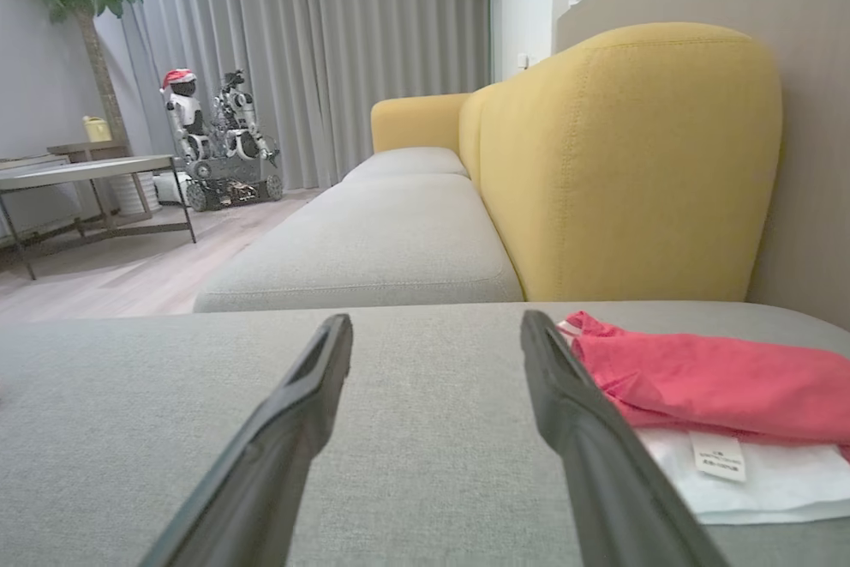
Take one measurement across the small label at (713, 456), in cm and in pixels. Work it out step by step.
True span: about 2.8 cm
Endpoints: (693, 453), (745, 461)
Span in the image = sqrt((745 - 693)^2 + (461 - 453)^2) = 53 px
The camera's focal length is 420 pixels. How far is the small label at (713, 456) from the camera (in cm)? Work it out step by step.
Depth = focal length * true span / span in the image = 420 * 2.8 / 53 = 22.2 cm
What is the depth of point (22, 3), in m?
2.420
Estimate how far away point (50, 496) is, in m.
0.254
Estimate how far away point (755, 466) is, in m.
0.231
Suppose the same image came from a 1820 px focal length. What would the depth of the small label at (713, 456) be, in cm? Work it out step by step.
Depth = focal length * true span / span in the image = 1820 * 2.8 / 53 = 96.2 cm
